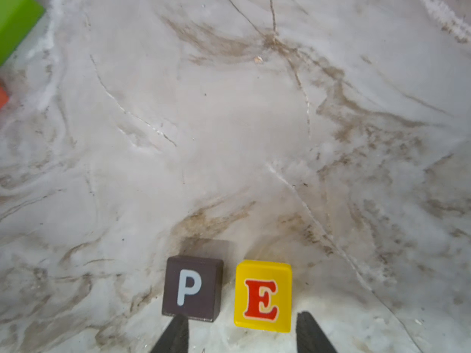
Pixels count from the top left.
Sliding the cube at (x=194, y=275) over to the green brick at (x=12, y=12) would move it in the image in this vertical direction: up.
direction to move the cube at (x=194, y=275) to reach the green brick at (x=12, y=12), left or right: left
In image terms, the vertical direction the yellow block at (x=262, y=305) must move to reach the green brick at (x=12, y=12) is up.
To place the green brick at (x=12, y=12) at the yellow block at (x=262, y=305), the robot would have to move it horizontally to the right in the image.
